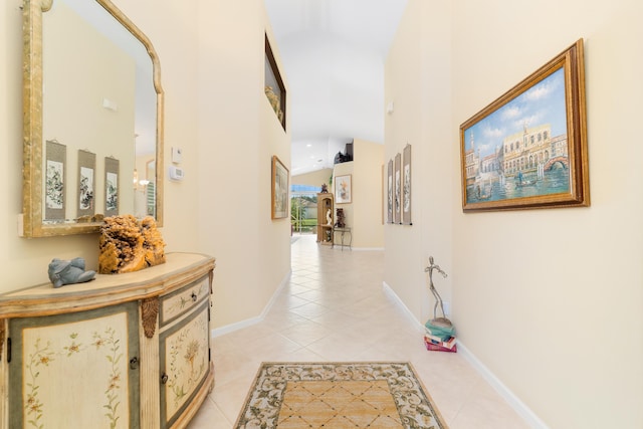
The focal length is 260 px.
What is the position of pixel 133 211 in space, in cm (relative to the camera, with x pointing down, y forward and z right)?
(-2, 163, -117)

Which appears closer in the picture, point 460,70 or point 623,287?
point 623,287

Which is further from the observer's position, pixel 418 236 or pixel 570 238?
pixel 418 236

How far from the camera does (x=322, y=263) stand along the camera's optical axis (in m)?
6.28

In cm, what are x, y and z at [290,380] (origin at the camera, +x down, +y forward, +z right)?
(116, 184, -22)

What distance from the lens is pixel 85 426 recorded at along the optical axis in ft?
3.22

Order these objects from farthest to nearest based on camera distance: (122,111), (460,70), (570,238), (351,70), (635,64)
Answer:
1. (351,70)
2. (460,70)
3. (122,111)
4. (570,238)
5. (635,64)

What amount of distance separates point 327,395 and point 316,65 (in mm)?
4752

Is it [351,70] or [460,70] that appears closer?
[460,70]

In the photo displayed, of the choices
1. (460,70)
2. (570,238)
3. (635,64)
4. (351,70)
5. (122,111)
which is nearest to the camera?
(635,64)

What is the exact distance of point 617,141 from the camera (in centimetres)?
105

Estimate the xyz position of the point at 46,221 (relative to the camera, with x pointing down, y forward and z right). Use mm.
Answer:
(30, 1112, -1164)

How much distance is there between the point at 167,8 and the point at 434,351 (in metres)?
3.52

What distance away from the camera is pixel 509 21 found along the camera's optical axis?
1666mm

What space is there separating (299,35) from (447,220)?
336 centimetres

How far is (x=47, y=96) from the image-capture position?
1.12 meters

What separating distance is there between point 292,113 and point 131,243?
576 cm

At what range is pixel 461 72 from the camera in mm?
2240

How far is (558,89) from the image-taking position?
128 centimetres

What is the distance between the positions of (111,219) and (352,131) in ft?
23.0

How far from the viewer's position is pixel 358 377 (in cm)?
187

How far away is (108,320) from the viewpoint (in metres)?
1.02

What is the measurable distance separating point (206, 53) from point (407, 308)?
3.31 m
